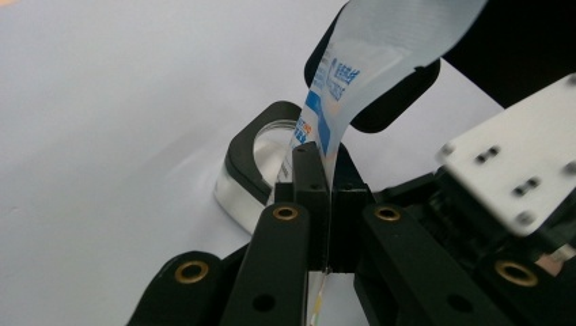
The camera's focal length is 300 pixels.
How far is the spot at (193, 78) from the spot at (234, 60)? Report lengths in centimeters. about 5.4 centimeters
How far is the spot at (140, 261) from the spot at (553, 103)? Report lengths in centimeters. about 27.2 centimeters
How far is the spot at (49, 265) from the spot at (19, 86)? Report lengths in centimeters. about 15.0 centimeters
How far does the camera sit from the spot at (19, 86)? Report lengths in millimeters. about 239 millimeters
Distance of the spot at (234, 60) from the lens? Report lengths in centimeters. about 32.7 centimeters
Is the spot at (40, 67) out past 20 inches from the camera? nope
